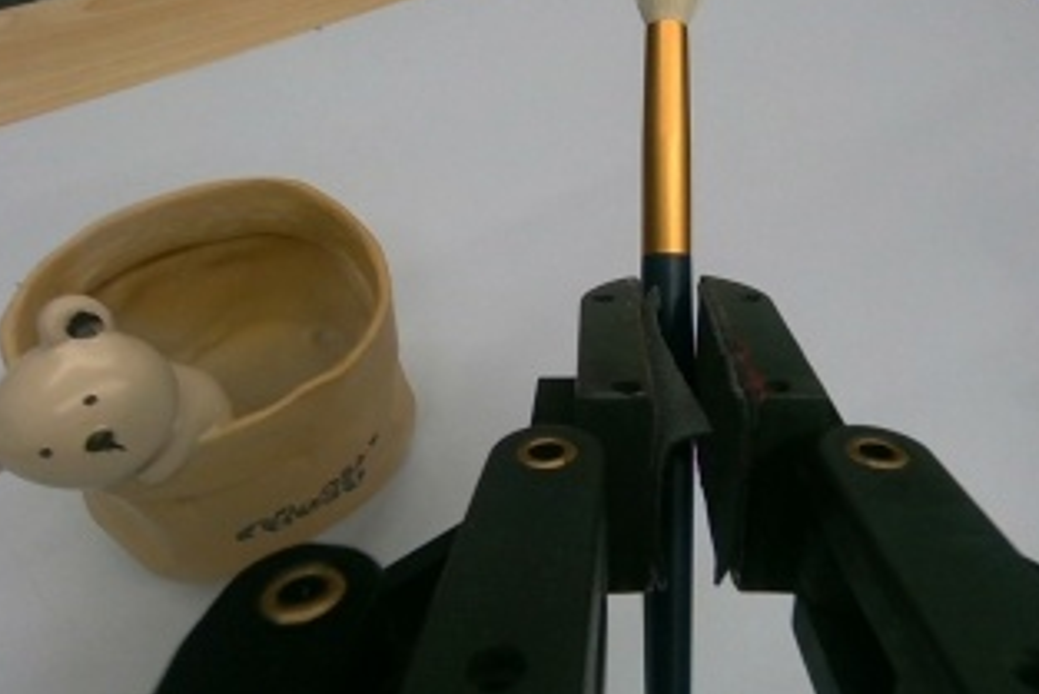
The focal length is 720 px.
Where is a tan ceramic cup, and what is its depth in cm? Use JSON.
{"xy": [234, 363], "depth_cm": 21.7}
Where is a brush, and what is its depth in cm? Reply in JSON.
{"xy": [665, 141], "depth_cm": 9.3}
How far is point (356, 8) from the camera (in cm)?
36.8
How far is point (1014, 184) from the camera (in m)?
0.35
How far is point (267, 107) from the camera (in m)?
0.29
